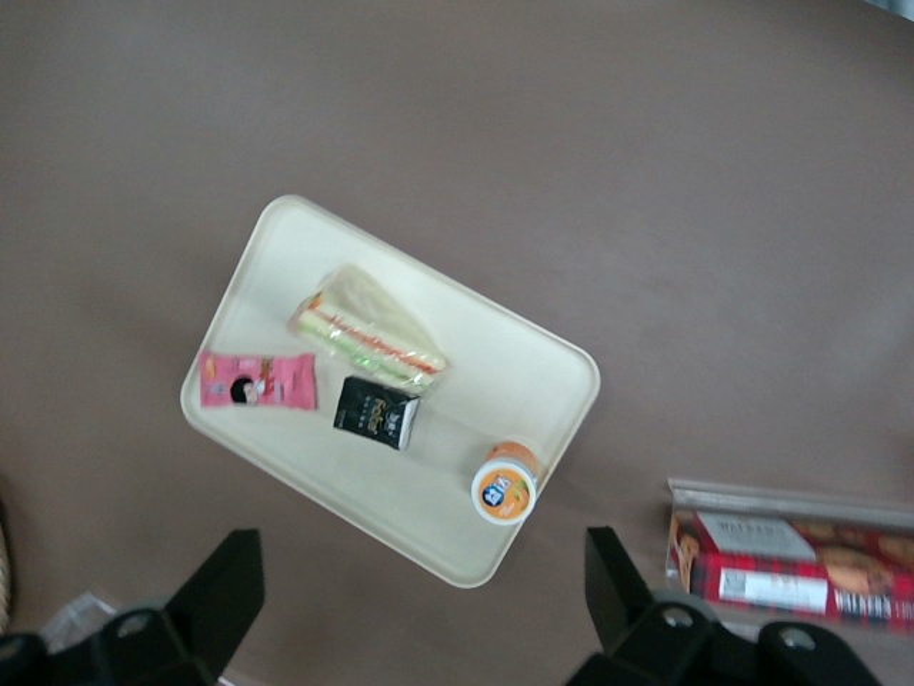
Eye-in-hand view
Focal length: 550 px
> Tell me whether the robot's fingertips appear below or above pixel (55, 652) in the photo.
above
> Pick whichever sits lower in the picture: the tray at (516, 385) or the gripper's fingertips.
the gripper's fingertips
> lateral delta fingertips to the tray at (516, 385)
right: 5.9 cm
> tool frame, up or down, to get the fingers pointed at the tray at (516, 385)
down
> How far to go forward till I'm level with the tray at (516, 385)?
37.9 cm
